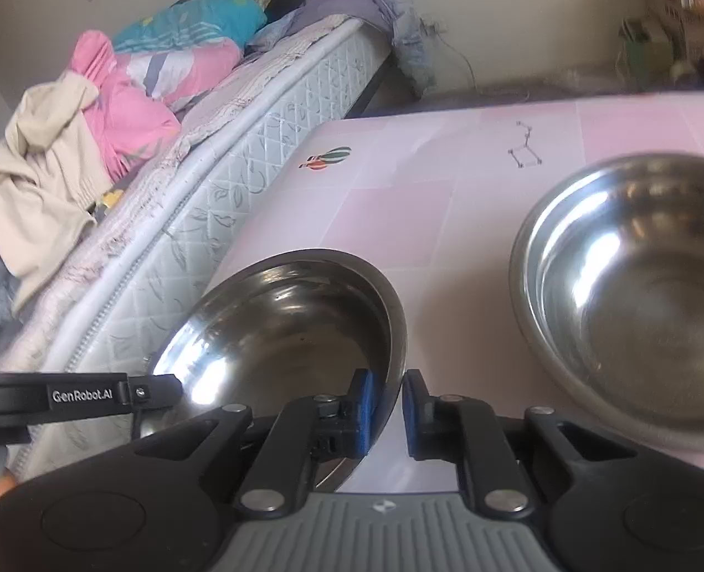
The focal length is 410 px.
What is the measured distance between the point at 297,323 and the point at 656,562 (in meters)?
0.198

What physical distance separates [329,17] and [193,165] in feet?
2.513

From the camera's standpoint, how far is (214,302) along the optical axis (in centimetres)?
22.5

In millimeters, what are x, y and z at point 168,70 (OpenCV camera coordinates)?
(-466, -530, 856)

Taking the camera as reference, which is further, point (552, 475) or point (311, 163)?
point (311, 163)

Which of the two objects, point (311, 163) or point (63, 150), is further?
point (63, 150)

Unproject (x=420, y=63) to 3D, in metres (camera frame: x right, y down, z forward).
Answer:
(0.246, -0.849, 1.401)

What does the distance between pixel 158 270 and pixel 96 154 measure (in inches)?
12.98

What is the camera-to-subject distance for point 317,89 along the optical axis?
0.966 metres

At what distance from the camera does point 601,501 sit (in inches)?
1.92

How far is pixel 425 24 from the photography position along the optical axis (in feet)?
4.569

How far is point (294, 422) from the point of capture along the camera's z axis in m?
0.085

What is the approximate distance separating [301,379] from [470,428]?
133 millimetres

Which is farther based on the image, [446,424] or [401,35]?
[401,35]

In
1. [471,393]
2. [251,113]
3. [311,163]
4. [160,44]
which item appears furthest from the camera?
[160,44]

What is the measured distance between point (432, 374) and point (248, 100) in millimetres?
722

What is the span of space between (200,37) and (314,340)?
131.0 cm

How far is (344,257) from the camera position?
0.202m

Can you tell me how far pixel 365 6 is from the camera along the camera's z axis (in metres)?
1.103

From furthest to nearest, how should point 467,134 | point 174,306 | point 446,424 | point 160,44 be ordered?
point 160,44, point 174,306, point 467,134, point 446,424

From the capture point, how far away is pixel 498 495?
56mm

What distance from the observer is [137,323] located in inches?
21.30

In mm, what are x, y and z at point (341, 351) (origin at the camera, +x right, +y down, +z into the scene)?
(-5, 32, 200)
